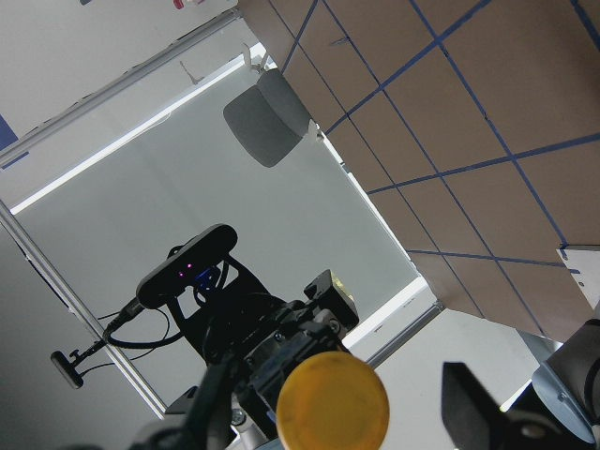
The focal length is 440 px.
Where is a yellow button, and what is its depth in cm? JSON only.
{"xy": [332, 403], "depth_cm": 17.0}
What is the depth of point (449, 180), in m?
0.981
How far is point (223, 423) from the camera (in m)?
0.136
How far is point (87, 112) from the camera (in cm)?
136.1
